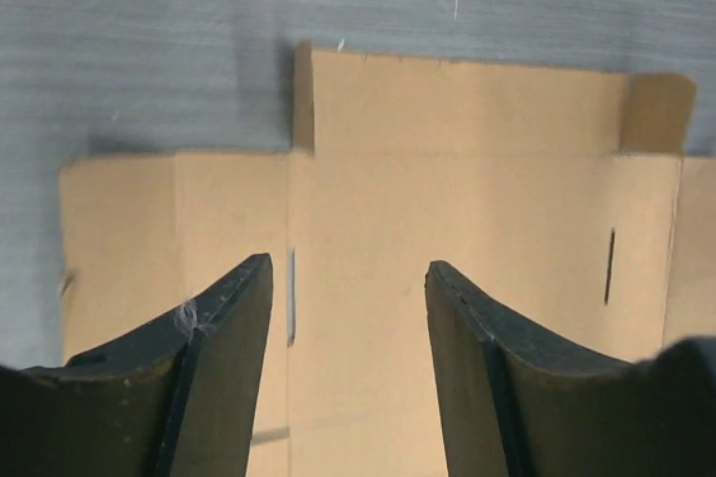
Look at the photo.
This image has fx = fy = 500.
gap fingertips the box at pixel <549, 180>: 0.26 m
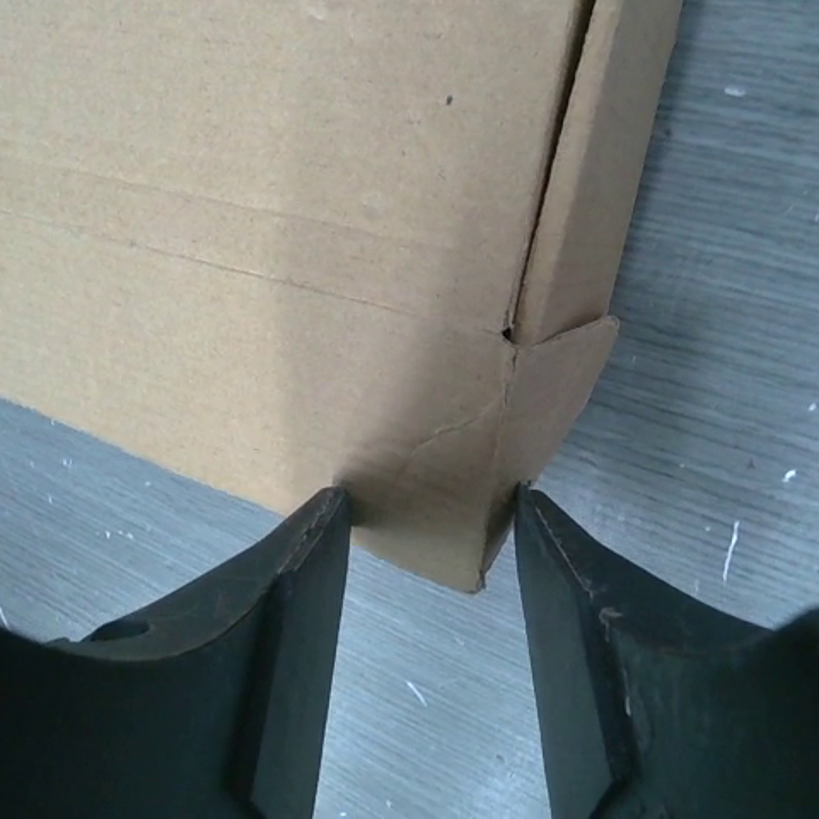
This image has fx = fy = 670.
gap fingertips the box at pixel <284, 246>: 0.06 m
